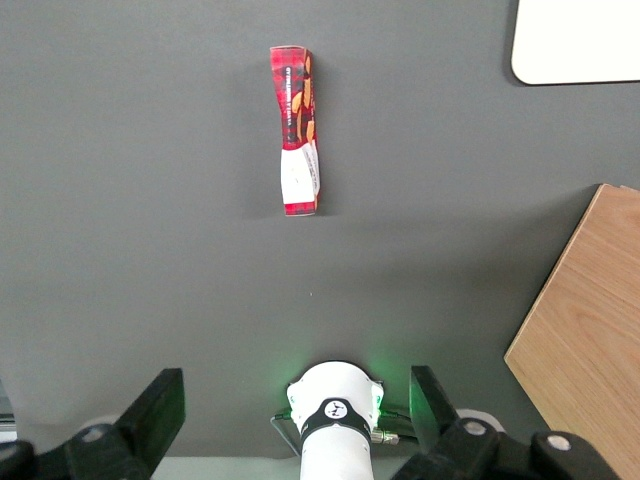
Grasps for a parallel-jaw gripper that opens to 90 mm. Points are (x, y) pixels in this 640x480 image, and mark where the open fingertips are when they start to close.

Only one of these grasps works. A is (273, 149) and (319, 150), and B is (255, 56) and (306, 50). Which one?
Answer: A

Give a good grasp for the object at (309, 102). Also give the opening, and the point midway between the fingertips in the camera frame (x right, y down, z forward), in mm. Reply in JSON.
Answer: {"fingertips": [[269, 136], [317, 129]], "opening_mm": 66, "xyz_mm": [-40, -153, 527]}

